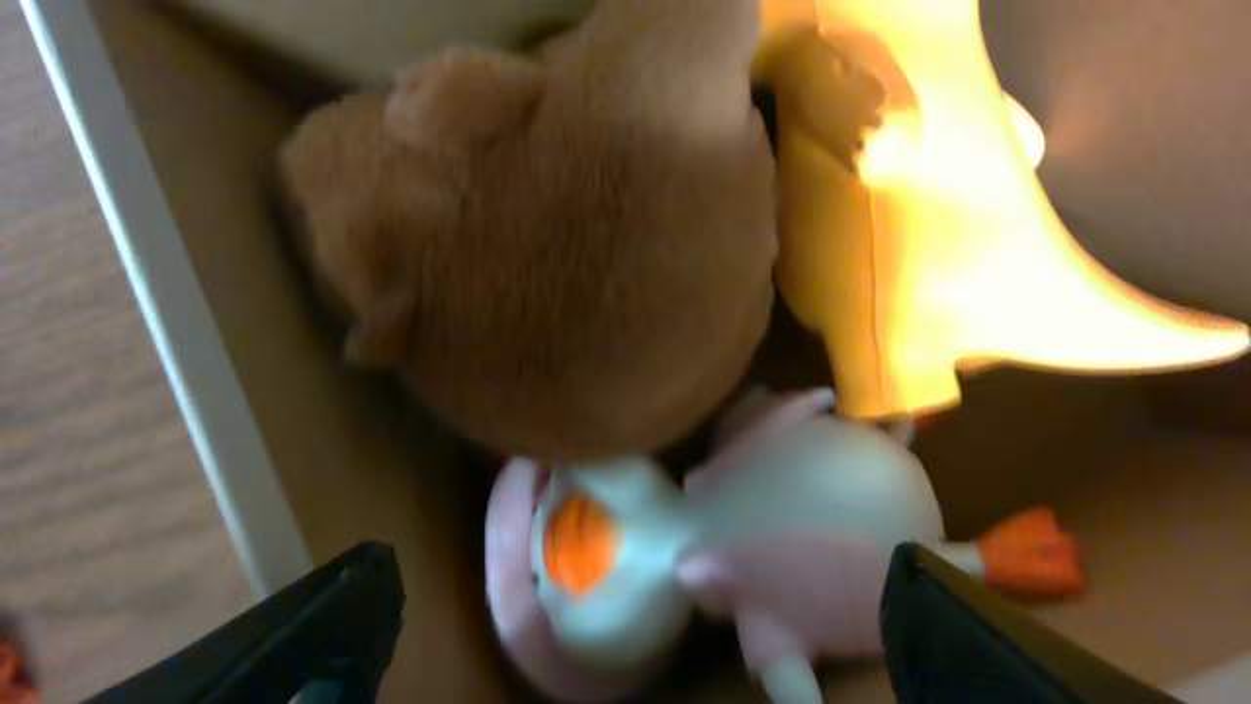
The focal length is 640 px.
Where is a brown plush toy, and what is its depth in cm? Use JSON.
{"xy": [532, 196], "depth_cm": 11.1}
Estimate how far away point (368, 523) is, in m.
0.111
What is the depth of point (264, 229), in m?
0.117
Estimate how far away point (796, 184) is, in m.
0.133
